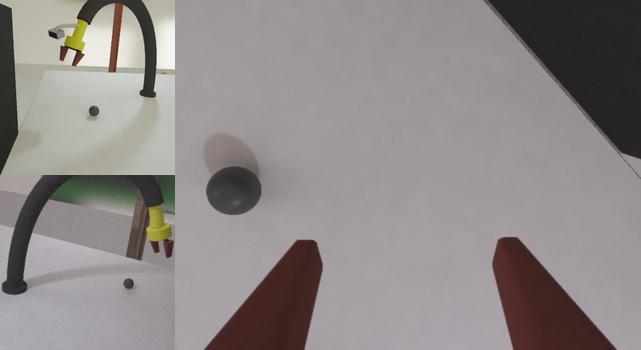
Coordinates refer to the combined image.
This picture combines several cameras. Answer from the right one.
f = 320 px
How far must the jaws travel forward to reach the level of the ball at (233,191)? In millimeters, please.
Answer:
122 millimeters
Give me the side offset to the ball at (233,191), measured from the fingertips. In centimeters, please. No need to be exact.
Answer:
Left 14 centimeters
